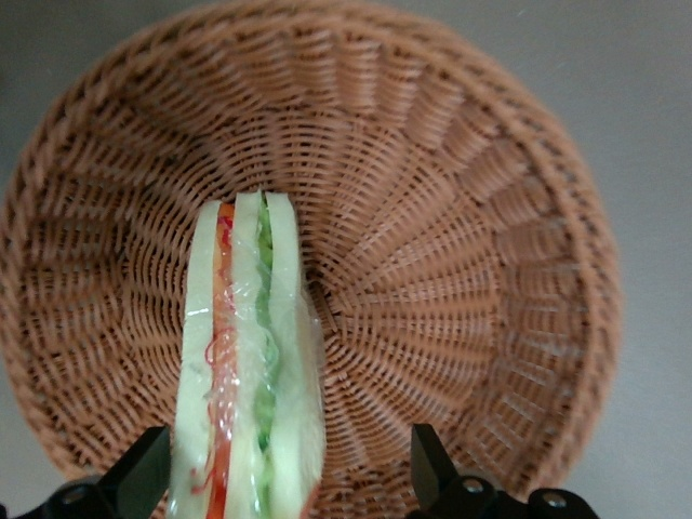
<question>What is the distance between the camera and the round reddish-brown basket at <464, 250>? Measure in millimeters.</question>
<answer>~224 mm</answer>
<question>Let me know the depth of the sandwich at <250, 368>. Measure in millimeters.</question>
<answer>~158 mm</answer>
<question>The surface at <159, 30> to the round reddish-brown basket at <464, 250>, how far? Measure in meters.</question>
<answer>~0.175 m</answer>
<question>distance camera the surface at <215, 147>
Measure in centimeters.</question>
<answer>~22.0 cm</answer>
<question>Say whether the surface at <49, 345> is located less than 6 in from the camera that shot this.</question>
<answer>no</answer>
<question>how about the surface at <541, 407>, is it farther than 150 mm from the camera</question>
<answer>yes</answer>
